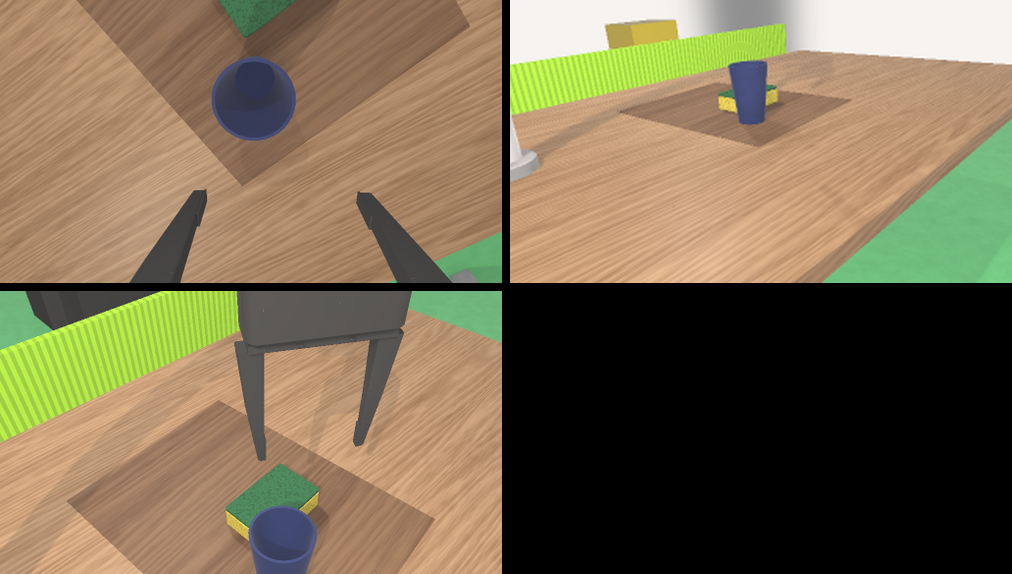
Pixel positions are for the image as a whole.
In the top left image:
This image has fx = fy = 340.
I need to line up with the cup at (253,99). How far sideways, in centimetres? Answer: 2.0 cm to the left
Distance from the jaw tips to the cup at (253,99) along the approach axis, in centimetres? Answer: 23.2 cm
